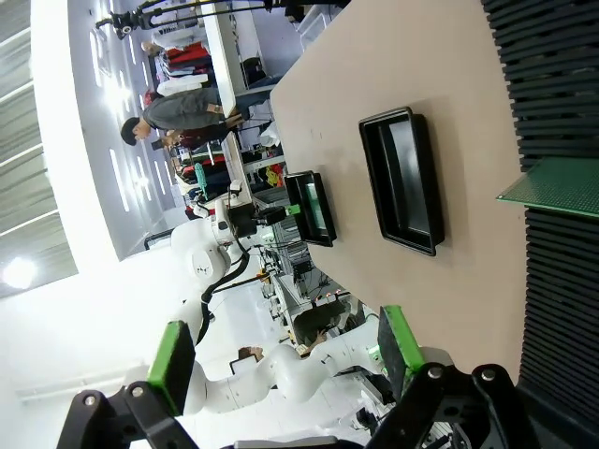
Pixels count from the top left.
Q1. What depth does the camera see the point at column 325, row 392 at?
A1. approximately 327.2 centimetres

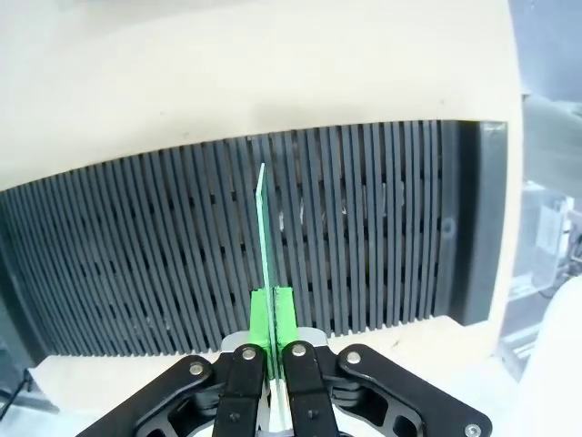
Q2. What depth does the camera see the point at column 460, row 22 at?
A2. approximately 22.0 centimetres

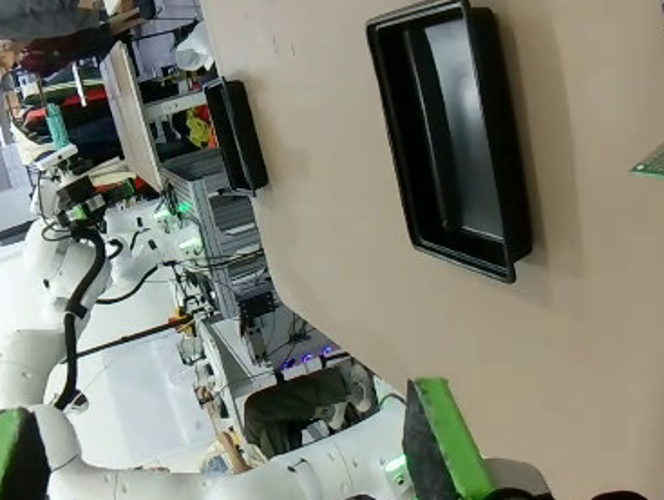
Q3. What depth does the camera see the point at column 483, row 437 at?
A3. approximately 58.8 centimetres

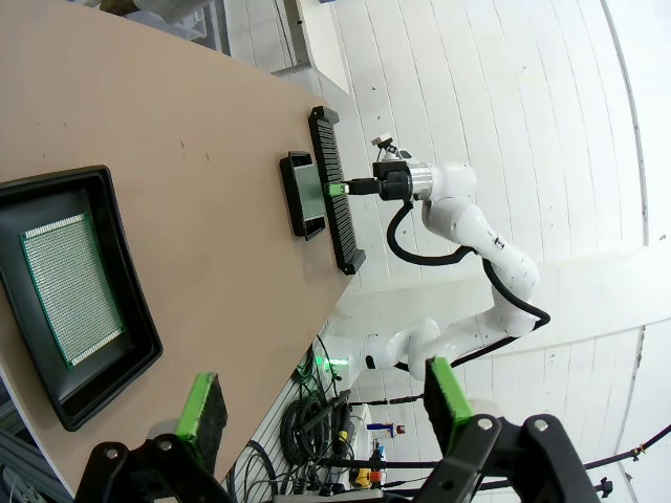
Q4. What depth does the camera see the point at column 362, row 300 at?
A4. approximately 231.7 centimetres

